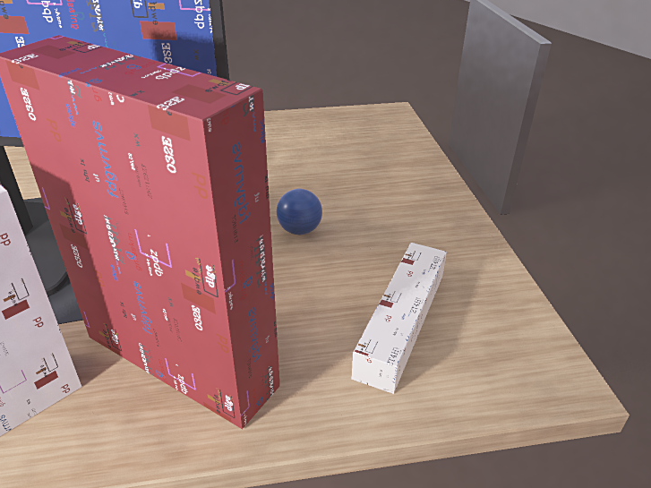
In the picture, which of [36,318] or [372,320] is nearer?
[36,318]

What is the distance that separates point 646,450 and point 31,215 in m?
1.27

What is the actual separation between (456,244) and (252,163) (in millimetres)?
394

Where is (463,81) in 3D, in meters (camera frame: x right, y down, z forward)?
(0.514, -0.604, 2.131)

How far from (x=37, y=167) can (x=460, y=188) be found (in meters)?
0.55

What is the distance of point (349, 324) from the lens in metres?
0.59

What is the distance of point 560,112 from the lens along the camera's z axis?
8.552 feet

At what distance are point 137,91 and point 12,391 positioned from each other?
285 millimetres

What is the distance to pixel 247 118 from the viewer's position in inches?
13.63

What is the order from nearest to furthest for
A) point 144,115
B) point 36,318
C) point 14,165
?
point 144,115 < point 36,318 < point 14,165

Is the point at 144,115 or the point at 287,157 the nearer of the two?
the point at 144,115

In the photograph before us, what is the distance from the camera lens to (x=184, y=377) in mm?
493

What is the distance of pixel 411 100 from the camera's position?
2.70m

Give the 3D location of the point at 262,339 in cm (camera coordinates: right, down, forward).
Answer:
(-5.1, 7.7, 46.1)

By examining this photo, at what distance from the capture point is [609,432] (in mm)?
517

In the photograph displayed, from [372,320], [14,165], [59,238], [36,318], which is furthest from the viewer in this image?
[14,165]

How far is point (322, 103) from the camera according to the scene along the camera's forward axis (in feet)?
8.75

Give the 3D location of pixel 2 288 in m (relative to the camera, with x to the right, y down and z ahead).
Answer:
(-0.240, 0.033, 0.420)

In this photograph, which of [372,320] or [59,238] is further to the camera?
[372,320]

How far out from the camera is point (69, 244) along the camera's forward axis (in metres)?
0.48

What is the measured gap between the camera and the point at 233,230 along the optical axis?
0.37 metres

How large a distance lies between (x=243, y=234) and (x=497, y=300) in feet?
1.12

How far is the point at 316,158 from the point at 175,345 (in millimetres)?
463
